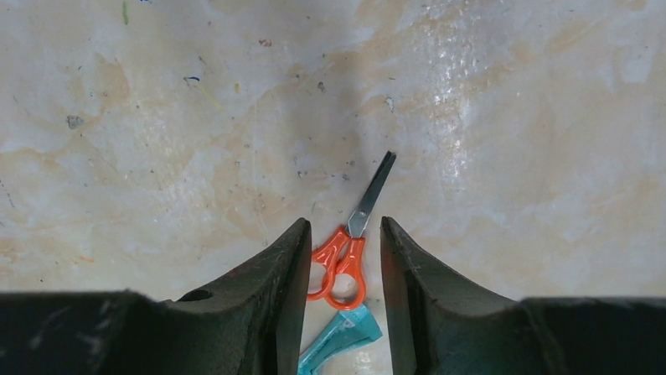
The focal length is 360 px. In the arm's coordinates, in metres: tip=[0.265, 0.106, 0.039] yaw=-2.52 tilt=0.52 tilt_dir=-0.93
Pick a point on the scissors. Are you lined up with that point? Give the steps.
Scissors: pixel (348, 236)
Spot straight below the gripper: (347, 199)
Gap right in the picture ≈ 0.000 m
Gap up in the picture ≈ -0.020 m
Picture right, in the arm's axes = (cos(yaw), sin(yaw)) = (cos(-2.52), sin(-2.52)) = (-0.813, -0.582)
Picture up, in the arm's axes = (-sin(yaw), cos(yaw)) = (0.582, -0.813)
Move = gap right × picture right + gap up × picture up = 0.000 × (-0.813, -0.582) + (-0.020) × (0.582, -0.813) = (-0.012, 0.016) m
Goal = tip + move = (0.265, 0.106) + (-0.012, 0.016) = (0.253, 0.122) m
Distance to move = √((-0.012)² + 0.016²) = 0.02000 m
Lined up (within 0.02 m)? 0.02000 ≥ 0.02, so no
